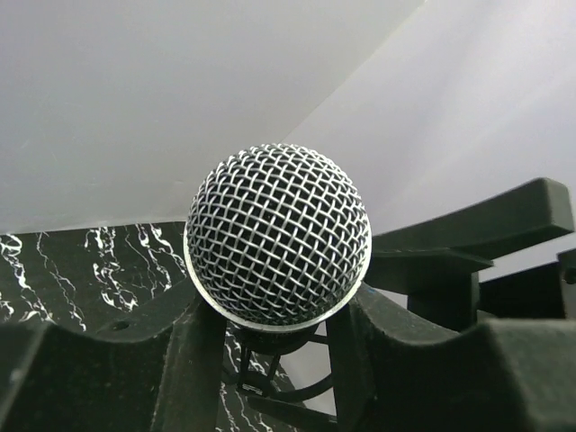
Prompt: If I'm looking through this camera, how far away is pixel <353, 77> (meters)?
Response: 0.668 m

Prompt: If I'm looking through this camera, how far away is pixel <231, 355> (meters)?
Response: 0.087 m

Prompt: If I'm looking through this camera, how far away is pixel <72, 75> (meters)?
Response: 0.376 m

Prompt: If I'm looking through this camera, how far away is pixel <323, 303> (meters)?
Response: 0.090 m

